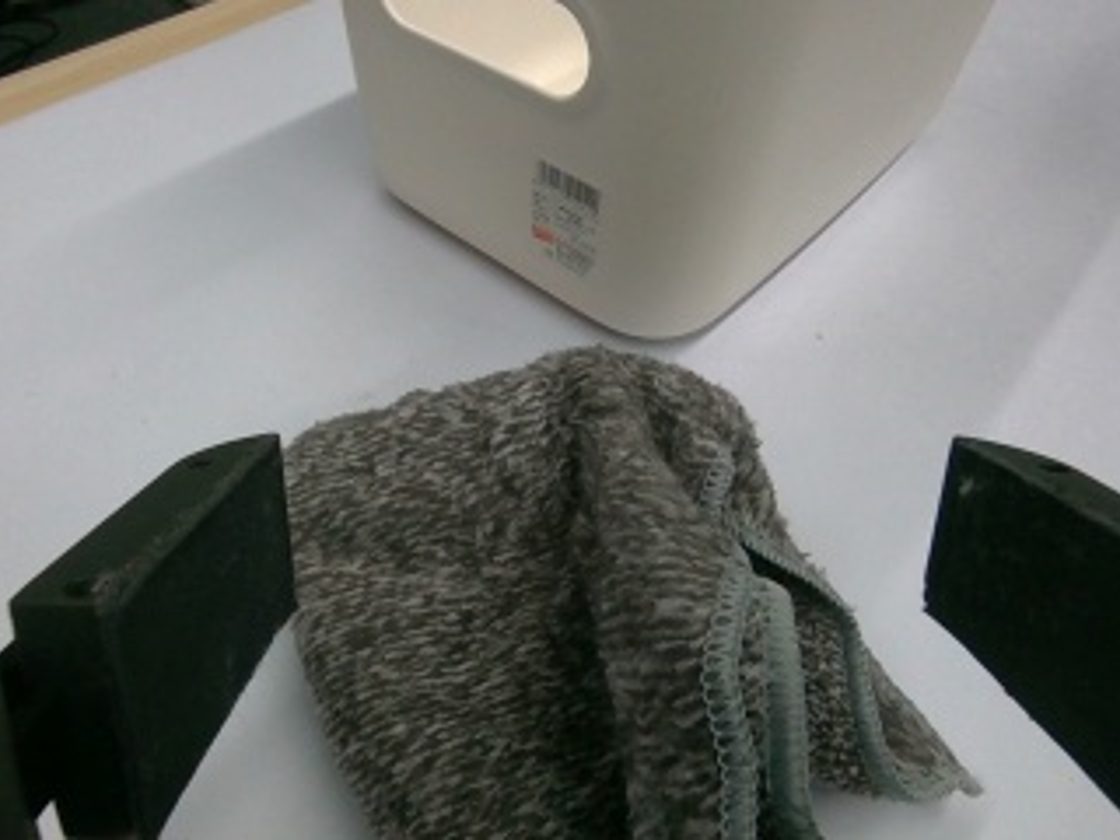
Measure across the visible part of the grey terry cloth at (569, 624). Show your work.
Actual span ≈ 11.6 cm
Endpoints: (318, 690), (805, 563)
Span in the image = √((805 - 318)² + (690 - 563)²) = 503 px
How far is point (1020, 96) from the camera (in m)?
0.408
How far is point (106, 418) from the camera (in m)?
0.249
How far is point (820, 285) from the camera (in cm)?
30.4
